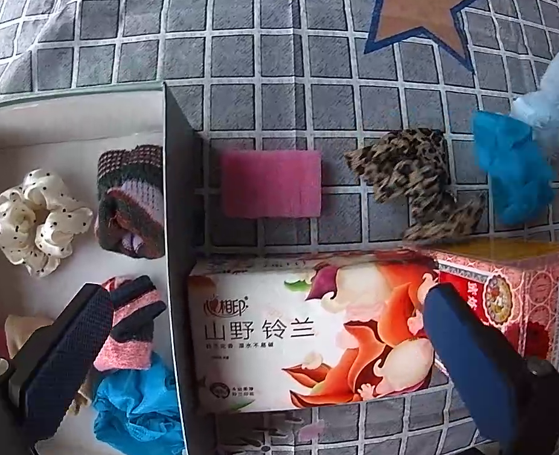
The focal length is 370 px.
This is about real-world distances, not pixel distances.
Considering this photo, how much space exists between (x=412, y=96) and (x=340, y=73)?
63 mm

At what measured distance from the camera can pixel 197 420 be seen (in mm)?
206

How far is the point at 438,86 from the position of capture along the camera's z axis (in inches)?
10.95

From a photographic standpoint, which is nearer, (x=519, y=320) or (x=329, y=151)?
(x=519, y=320)

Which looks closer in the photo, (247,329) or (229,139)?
(247,329)

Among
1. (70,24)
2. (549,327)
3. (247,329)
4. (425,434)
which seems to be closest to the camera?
(549,327)

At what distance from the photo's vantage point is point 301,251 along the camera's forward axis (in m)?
0.275

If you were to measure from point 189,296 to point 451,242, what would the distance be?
7.58 inches

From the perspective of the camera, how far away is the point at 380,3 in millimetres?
272

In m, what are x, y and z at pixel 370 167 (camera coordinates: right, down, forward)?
(0.067, -0.043, 0.263)

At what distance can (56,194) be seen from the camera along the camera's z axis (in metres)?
0.231

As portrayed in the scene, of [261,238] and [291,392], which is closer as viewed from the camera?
[291,392]

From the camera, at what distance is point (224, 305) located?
209mm

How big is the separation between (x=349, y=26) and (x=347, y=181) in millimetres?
131

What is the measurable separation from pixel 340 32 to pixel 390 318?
22.3 centimetres

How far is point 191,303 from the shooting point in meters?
0.210

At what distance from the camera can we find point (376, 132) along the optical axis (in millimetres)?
276

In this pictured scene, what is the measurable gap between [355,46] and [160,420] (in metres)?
0.325

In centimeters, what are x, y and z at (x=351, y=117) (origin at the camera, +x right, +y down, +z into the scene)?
(5.7, -8.4, 27.5)

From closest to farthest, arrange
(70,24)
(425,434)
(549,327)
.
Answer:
(549,327)
(70,24)
(425,434)

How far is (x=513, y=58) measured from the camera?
28.1 centimetres

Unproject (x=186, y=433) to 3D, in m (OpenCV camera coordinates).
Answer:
(-0.049, 0.113, 0.175)

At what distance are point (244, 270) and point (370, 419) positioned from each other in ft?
0.587
